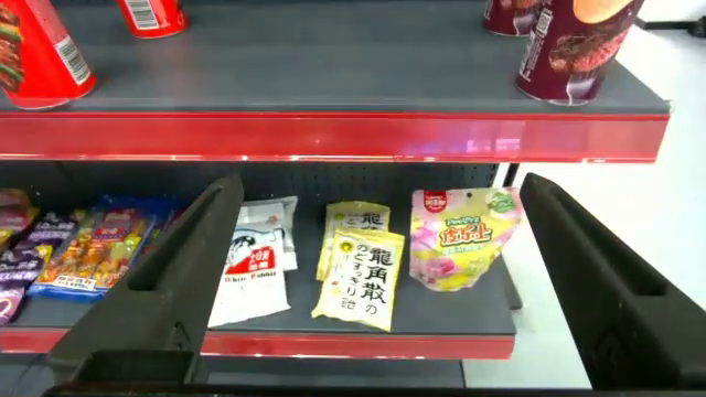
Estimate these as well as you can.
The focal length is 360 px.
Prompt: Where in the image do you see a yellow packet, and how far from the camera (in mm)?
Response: [359, 265], 659mm

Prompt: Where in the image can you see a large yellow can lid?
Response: Not in frame.

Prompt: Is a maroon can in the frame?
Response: Yes.

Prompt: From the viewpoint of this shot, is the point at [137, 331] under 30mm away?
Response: No.

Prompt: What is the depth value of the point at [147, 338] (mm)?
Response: 68

